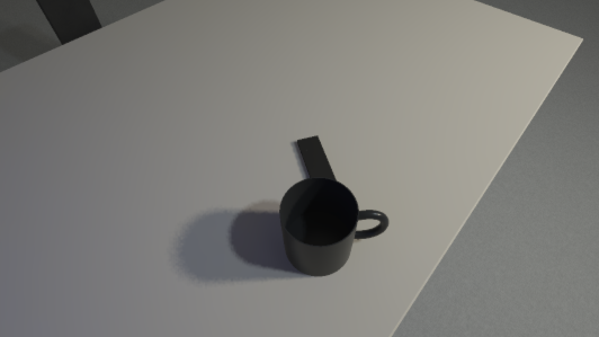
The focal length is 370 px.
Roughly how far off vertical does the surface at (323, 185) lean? about 1 deg
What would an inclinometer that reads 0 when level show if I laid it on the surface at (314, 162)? about 0 deg
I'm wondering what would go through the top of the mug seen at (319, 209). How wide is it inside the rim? about 8.0cm
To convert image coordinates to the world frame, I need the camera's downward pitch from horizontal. about 53 deg
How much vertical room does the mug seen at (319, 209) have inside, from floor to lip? about 7.0cm
